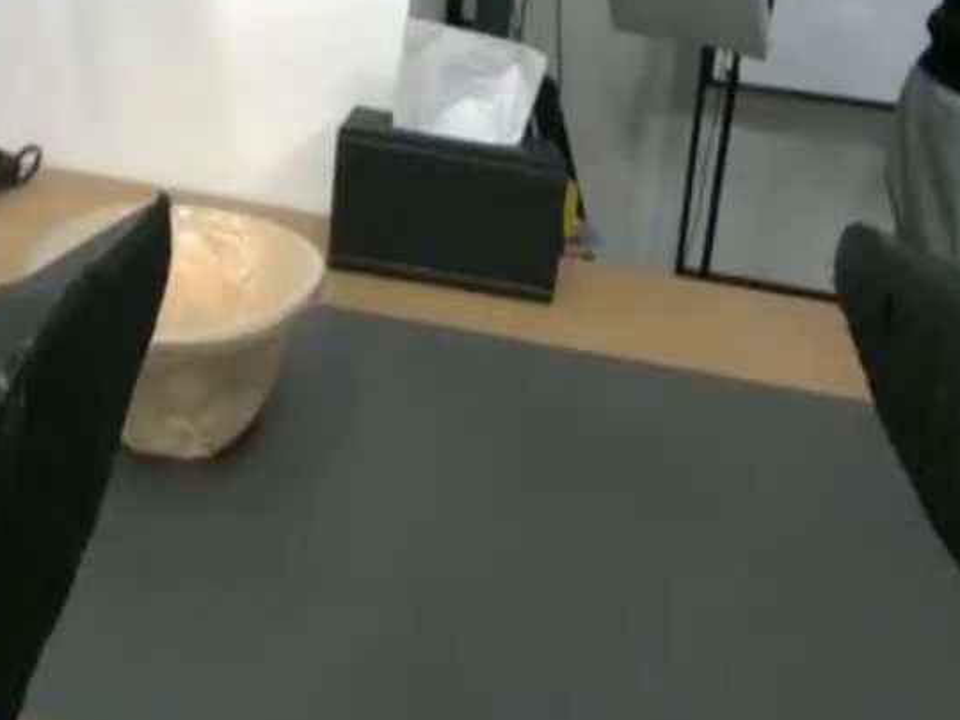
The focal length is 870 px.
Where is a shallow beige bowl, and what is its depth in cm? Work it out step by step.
Position in the image: (242, 280)
Edges: (200, 457), (253, 218)
Span in the image = √((253 − 200)² + (457 − 218)²) = 245 px
Physical span ≈ 14.9 cm
Depth = focal length × physical span / span in the image = 870 × 14.9 / 245 = 52.9 cm
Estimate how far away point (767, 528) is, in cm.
47.2
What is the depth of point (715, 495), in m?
0.499
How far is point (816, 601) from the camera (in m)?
0.420
